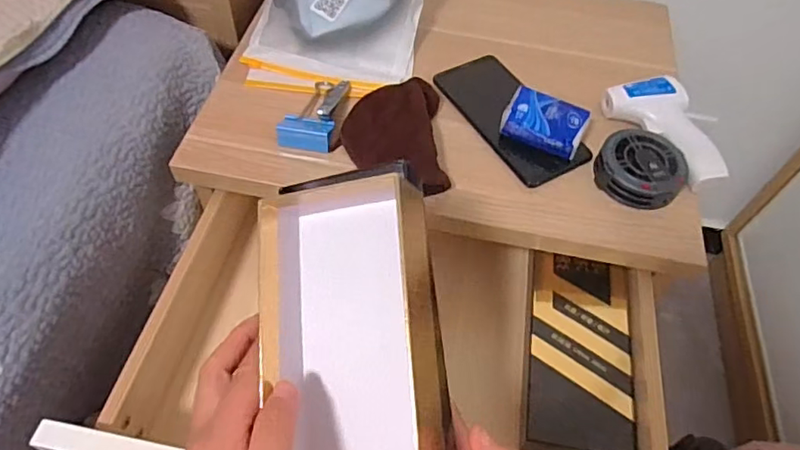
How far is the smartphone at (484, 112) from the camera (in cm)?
58.1
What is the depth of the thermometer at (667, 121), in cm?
55.9
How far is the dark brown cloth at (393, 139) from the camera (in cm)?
54.0
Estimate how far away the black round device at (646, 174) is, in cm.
54.6
